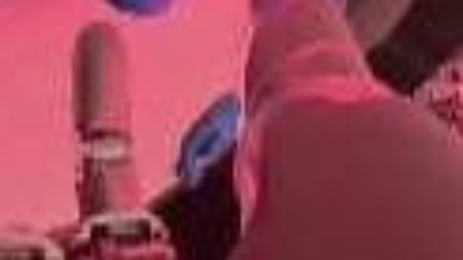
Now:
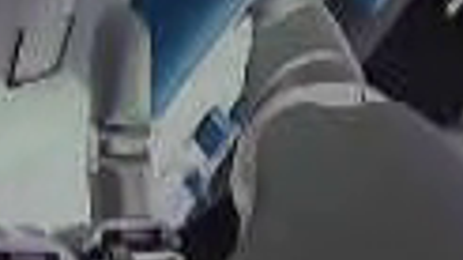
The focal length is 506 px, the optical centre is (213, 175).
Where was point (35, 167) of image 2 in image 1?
[180, 18]
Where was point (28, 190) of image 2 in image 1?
[171, 39]
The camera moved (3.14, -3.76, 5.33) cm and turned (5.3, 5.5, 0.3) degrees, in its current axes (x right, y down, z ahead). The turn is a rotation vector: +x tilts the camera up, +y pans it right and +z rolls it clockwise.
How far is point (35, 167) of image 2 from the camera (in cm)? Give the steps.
In image 1: (180, 18)
Lens distortion: too large to triangulate
Depth by eye ≈ 19.9 cm
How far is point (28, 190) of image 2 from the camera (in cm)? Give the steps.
In image 1: (171, 39)
Lens distortion: too large to triangulate
Depth by eye ≈ 20.7 cm
